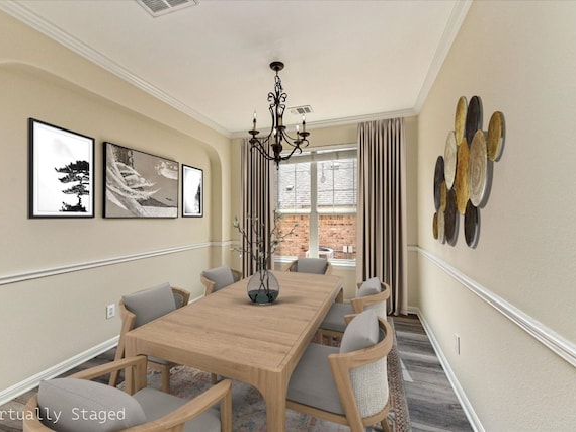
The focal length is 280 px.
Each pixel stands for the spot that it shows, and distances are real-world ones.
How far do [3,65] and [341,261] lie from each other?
404 cm

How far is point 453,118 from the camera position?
218 centimetres

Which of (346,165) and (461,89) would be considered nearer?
(461,89)

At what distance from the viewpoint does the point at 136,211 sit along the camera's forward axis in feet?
10.0

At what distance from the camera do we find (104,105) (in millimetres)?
2688

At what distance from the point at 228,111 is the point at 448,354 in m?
3.62

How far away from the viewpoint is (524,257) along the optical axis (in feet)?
3.84

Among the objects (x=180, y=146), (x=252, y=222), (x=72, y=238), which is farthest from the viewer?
(x=252, y=222)

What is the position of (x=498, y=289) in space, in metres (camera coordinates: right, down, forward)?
(1.05, 0.37, 1.41)

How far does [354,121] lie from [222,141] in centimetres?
210

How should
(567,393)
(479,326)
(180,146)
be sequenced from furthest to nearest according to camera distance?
(180,146), (479,326), (567,393)

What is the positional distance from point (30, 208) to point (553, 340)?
309 cm

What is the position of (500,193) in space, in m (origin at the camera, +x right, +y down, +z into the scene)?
(1.03, -0.11, 1.37)

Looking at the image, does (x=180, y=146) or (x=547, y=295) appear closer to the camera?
(x=547, y=295)

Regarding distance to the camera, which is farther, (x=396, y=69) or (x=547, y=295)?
(x=396, y=69)

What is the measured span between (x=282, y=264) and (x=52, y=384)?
378cm

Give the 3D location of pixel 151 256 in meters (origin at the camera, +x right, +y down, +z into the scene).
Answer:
(-1.63, 0.48, 3.28)

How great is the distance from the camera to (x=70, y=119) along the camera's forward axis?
7.79ft

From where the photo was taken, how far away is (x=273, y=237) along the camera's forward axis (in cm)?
455

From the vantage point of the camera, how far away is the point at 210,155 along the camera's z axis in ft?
14.7

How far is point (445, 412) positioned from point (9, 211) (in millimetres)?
3323

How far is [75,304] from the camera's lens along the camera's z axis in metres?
2.43

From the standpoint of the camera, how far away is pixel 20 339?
6.65ft
